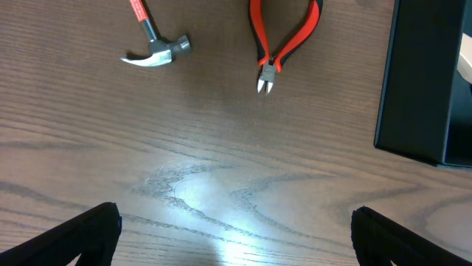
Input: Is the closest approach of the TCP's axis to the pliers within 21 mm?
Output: No.
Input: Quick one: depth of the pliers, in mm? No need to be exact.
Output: Roughly 237 mm.
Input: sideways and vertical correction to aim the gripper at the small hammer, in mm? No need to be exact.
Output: 70 mm left, then 43 mm up.
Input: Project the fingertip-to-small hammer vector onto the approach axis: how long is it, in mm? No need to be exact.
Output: Roughly 165 mm.
